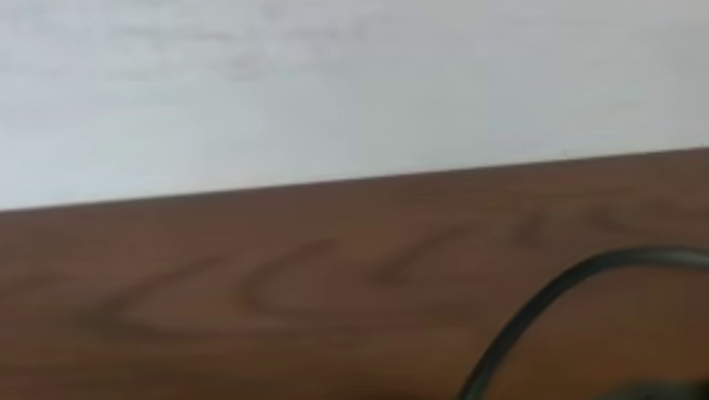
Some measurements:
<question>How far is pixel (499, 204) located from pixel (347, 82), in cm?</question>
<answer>18.3 cm.</answer>
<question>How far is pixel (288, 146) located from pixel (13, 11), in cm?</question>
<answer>20.9 cm.</answer>
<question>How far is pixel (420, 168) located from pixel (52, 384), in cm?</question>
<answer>33.7 cm.</answer>
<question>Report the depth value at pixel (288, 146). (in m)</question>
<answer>0.632 m.</answer>
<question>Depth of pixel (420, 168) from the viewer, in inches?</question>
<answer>27.6 in.</answer>
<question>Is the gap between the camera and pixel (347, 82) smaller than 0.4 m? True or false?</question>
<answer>False.</answer>
